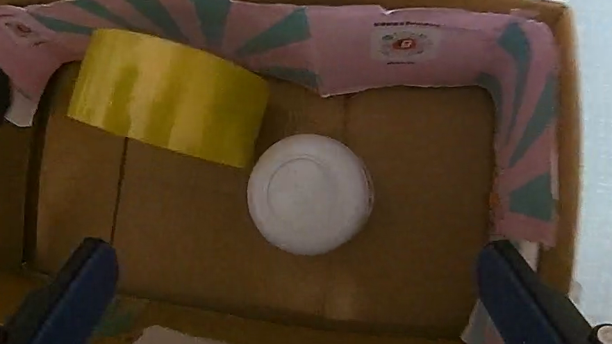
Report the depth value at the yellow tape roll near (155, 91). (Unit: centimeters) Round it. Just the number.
17
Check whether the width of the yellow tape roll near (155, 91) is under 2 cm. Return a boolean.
False
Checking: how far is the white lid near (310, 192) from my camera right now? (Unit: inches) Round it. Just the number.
7
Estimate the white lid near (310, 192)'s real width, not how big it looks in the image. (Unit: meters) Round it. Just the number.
0.05
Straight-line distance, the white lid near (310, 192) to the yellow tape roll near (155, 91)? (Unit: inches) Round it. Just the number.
3
